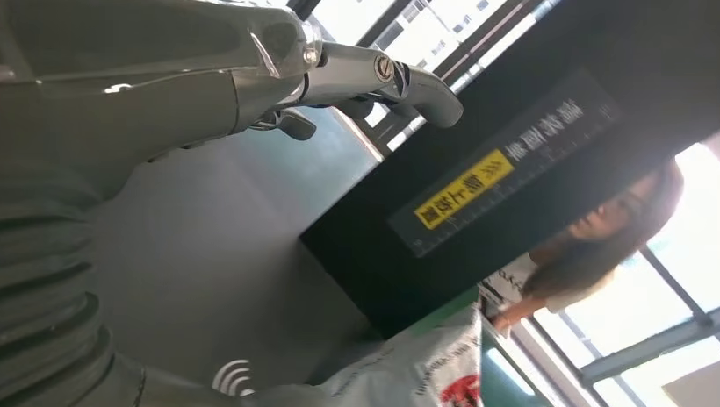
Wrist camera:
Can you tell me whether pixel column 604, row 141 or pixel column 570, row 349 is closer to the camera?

pixel column 604, row 141

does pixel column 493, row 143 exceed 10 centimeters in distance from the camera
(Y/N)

Y

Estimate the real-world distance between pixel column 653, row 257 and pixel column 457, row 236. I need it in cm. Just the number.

221.8

